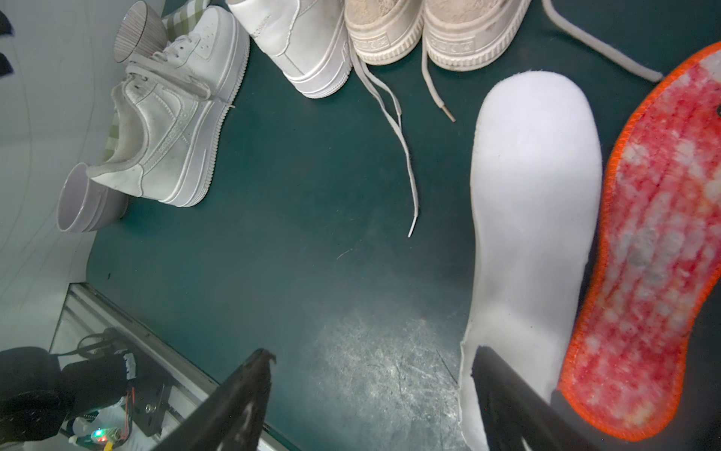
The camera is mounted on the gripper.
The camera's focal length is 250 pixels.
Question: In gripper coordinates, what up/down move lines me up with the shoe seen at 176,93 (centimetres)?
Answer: up 8.2

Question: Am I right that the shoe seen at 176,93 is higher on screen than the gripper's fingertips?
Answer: yes

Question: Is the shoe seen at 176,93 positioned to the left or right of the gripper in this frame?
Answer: left

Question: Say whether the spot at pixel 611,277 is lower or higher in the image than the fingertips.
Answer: higher

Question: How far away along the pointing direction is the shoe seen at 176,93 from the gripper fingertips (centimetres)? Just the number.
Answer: 29.4

